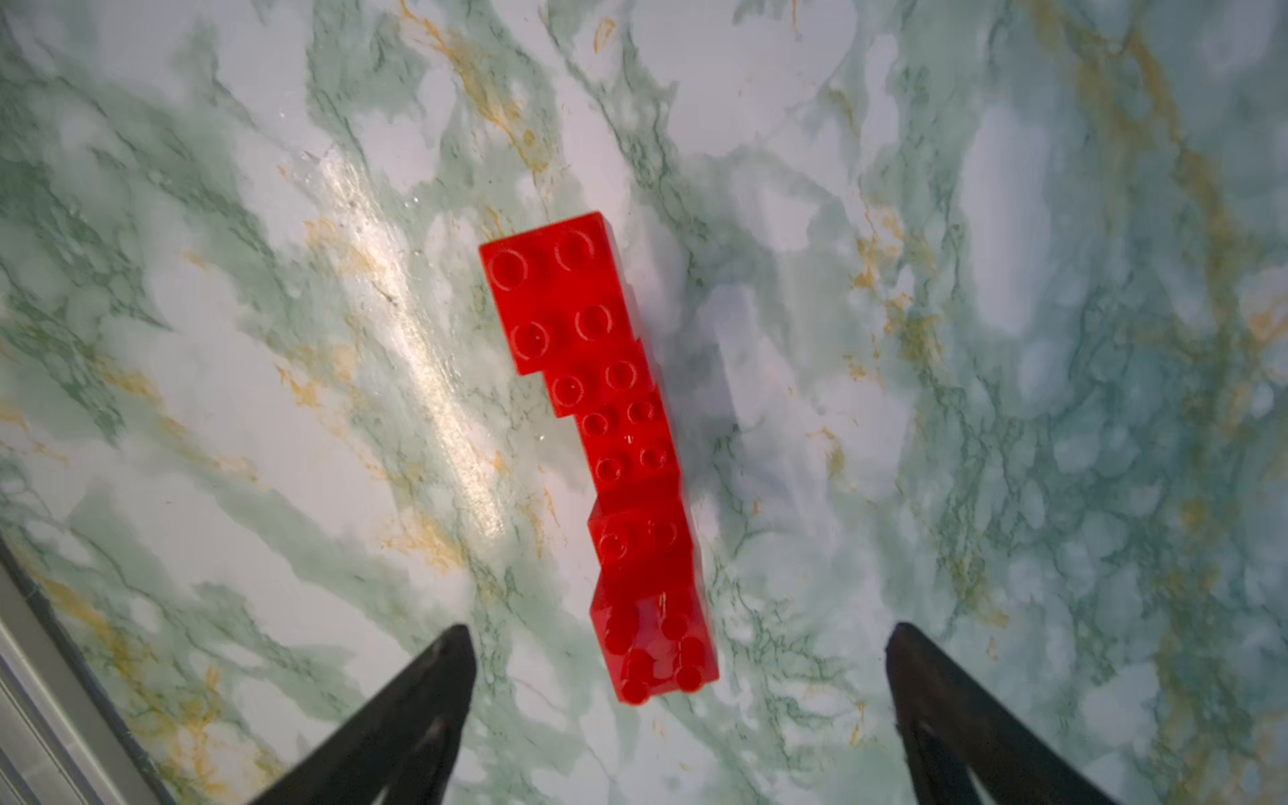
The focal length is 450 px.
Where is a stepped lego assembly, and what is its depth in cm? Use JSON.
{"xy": [552, 270], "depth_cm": 11.1}
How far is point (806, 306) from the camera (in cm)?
19.0
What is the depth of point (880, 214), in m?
0.184
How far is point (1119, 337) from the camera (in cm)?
19.7
